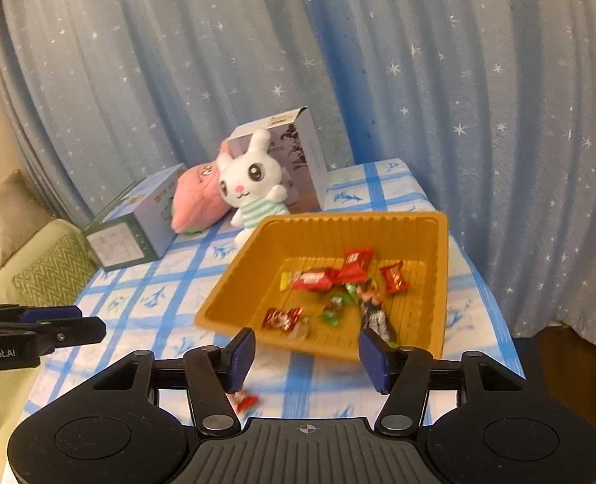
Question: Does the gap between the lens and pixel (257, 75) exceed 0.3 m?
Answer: yes

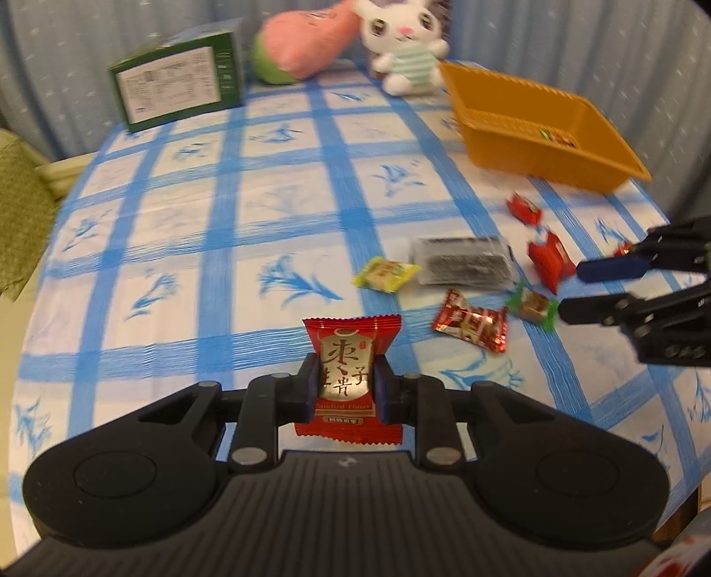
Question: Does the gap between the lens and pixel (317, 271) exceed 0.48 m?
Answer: no

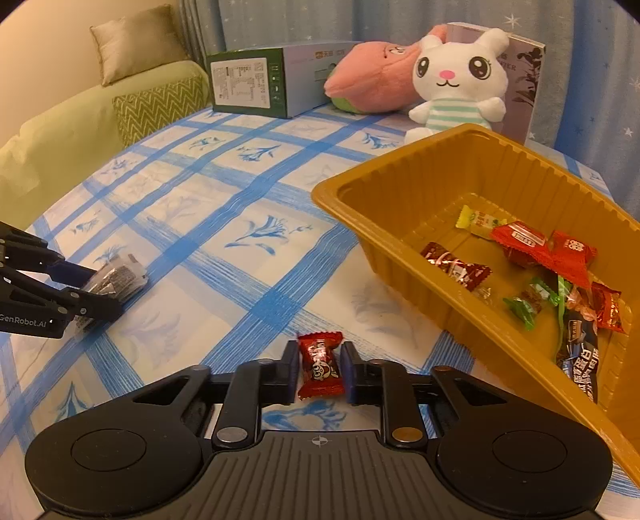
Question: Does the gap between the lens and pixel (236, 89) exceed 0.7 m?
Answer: no

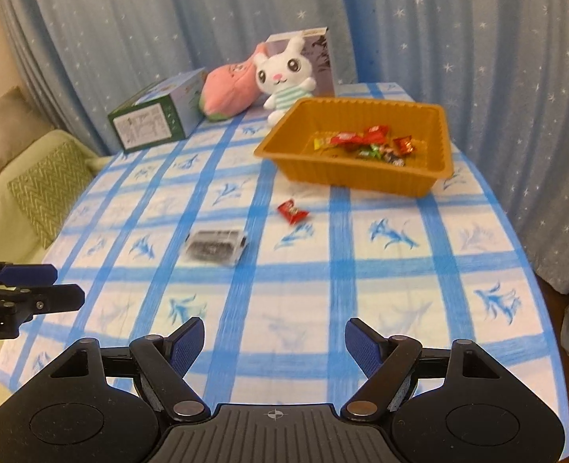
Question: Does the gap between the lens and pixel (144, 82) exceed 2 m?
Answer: no

